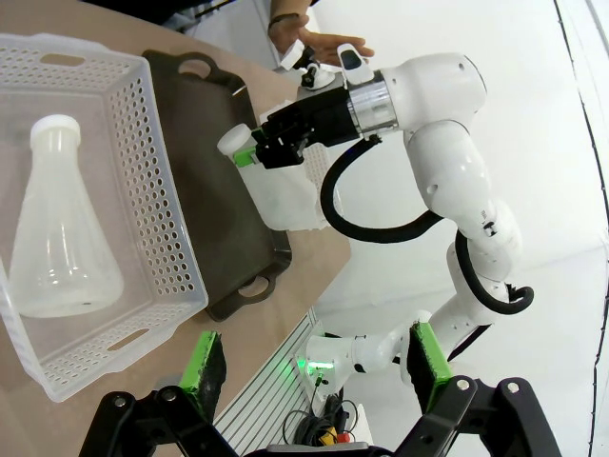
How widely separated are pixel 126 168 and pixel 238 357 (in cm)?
32.2

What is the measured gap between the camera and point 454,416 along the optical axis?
0.082m

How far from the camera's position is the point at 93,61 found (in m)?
0.268

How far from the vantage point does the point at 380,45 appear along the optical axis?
1.489 meters

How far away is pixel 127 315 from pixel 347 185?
1.640 meters

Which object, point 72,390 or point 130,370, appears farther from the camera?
point 130,370

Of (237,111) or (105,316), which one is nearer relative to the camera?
(105,316)

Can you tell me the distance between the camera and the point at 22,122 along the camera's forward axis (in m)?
0.243

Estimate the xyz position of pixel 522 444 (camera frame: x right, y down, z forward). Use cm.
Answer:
(6.1, 5.8, 6.8)

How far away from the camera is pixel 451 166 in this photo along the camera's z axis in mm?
366

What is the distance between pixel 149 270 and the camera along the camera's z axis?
1.230 ft

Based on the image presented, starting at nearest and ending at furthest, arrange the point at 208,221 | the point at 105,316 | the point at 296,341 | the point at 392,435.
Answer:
the point at 105,316 → the point at 208,221 → the point at 296,341 → the point at 392,435

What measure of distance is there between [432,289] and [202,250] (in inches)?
74.85

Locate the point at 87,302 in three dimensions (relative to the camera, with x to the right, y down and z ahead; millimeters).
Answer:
(-165, 53, 224)

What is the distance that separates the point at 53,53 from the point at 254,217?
442mm

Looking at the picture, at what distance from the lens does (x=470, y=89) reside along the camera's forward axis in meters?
0.348

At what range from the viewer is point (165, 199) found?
1.140ft

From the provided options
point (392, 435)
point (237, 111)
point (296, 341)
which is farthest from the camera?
point (392, 435)

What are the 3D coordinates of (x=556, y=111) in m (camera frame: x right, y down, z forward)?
(1.295, -0.621, 1.354)

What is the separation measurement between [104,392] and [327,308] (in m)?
2.108

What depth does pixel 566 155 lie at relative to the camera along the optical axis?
1.411 m

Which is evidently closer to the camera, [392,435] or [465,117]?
[465,117]

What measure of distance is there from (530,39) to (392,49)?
2.434 feet
